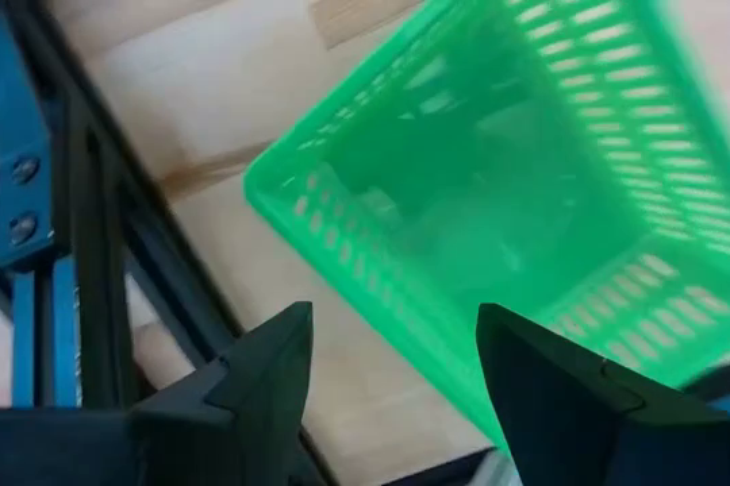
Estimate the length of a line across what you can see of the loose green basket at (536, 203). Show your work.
True size ≈ 12.1 cm
Opposite edges: (361, 313), (709, 98)
Size in pixels = sqrt((709 - 361)^2 + (313 - 98)^2) = 409 px
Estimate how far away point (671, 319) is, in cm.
16.7
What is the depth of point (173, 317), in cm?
17.9
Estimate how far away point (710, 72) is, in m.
0.170
